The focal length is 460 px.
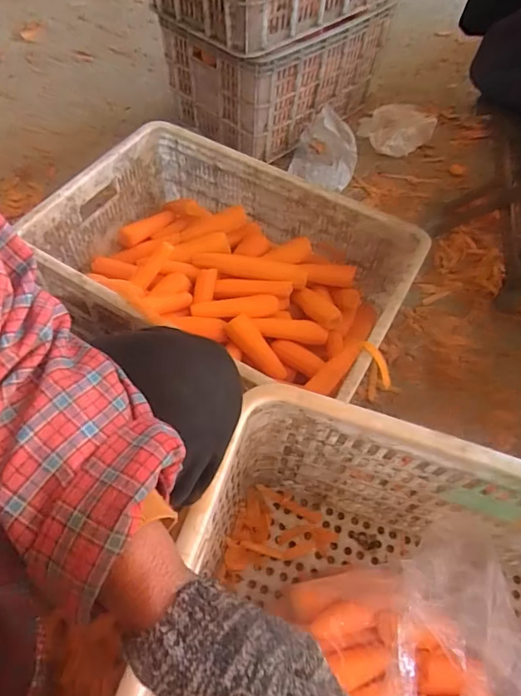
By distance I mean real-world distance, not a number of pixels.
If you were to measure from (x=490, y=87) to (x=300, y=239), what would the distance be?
0.335 metres

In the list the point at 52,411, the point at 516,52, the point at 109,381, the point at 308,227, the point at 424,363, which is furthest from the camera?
the point at 424,363

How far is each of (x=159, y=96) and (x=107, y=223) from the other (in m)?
0.526

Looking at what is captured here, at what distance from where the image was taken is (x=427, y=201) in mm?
1025

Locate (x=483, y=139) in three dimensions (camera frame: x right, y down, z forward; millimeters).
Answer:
(518, -486, 1075)

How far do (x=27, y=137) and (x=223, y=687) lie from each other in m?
1.306

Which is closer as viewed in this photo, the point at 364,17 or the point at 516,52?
the point at 516,52

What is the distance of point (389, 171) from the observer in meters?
1.064

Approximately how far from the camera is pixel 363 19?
911 mm

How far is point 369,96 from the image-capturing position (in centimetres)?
111.3

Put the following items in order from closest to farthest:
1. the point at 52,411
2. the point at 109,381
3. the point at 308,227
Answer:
1. the point at 52,411
2. the point at 109,381
3. the point at 308,227

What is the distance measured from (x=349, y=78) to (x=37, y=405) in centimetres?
103.6

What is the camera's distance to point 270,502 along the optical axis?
2.311 ft

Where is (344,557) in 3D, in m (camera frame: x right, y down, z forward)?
(0.119, 0.298, 0.671)

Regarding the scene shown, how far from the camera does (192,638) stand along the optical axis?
20.6cm

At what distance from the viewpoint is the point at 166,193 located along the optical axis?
2.818 ft

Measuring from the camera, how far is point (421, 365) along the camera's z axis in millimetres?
840

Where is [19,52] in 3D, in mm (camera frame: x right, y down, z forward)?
(-681, -836, 1275)

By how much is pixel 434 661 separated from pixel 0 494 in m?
0.514

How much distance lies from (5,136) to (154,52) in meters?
0.444

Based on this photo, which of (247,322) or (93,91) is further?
(93,91)

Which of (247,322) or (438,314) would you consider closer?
(247,322)

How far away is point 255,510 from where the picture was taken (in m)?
0.692
